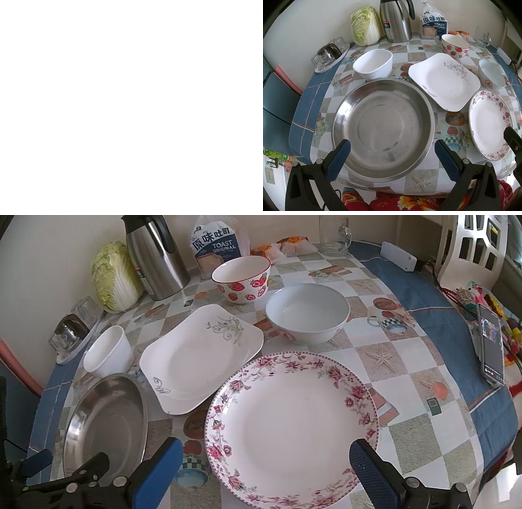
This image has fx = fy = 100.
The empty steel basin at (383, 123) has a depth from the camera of 22.6cm.
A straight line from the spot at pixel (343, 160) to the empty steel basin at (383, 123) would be 14.8cm long.
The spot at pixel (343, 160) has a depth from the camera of 8.2cm.
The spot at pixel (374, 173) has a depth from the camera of 16.6cm.
